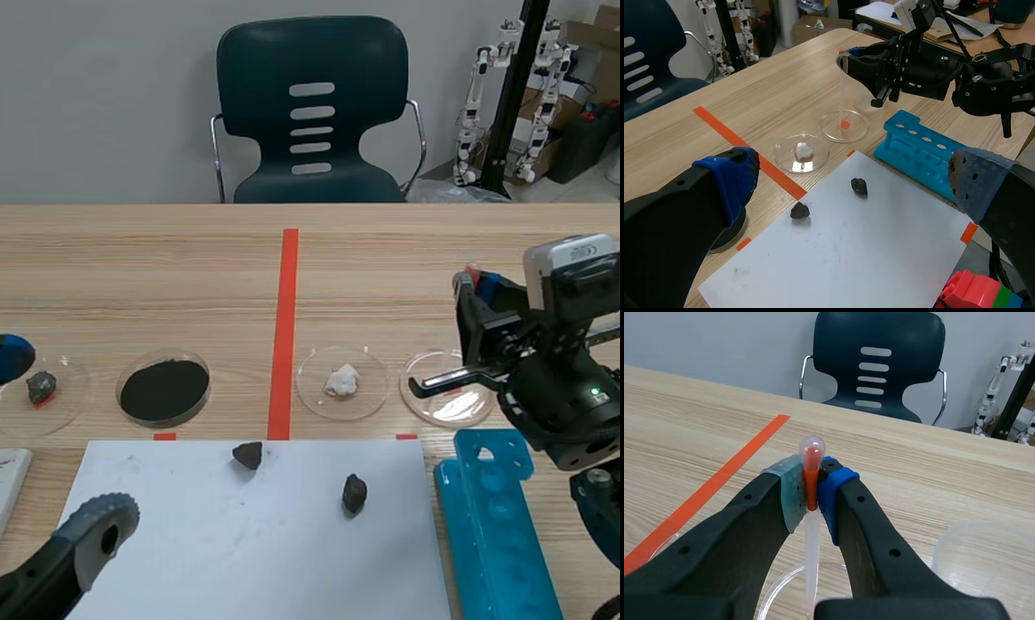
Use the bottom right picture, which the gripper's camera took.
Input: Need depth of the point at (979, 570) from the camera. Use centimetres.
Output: 22.7 cm
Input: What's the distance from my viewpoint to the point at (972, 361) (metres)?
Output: 1.333 m
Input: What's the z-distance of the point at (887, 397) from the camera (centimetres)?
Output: 104.7 cm
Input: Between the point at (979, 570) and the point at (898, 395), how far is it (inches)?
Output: 35.0 in
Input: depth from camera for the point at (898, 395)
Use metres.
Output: 1.028 m
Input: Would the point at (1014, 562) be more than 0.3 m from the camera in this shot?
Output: no
